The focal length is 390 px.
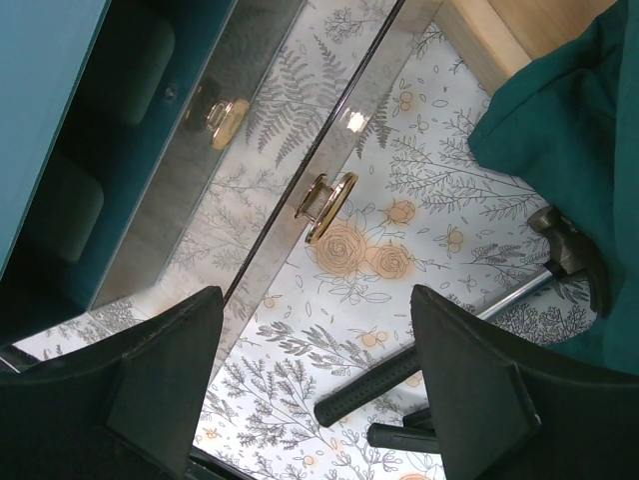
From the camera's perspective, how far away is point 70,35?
0.159 m

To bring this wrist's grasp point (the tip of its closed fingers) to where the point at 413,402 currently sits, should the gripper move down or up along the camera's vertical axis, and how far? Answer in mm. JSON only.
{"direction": "down", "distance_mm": 110}

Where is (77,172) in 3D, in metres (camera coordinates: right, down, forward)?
(-0.160, -0.047, 0.256)

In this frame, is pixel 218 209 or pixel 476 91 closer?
pixel 476 91

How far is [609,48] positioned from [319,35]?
184 millimetres

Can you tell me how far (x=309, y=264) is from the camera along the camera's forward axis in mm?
321

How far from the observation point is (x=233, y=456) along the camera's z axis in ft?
1.203

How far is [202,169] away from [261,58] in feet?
0.328

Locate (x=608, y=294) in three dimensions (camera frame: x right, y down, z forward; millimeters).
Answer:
(195, 34, 262)

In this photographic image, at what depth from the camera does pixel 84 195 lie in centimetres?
25.7

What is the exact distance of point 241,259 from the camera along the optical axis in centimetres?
33.4

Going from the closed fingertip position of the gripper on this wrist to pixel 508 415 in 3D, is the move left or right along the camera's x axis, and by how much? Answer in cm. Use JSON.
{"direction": "right", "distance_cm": 3.7}

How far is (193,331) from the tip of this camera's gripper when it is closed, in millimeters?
50

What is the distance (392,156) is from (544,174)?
0.102 metres

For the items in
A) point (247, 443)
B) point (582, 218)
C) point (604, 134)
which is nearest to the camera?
point (604, 134)

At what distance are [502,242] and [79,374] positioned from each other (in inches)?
11.05

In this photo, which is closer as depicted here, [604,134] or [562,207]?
[604,134]

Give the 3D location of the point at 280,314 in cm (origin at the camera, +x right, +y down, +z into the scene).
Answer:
(-3.4, 5.9, 33.4)

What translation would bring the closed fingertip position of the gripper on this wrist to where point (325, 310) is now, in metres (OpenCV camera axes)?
(0.006, 0.035, 0.175)

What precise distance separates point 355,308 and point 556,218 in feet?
0.516

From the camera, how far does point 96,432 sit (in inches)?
2.63

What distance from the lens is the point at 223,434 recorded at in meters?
0.365

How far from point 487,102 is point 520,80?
0.058 metres

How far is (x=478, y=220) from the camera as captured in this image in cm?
28.6

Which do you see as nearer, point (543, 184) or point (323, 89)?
point (543, 184)

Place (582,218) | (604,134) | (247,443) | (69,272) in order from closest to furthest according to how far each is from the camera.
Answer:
(604,134), (582,218), (69,272), (247,443)

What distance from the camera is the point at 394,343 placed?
1.032 feet
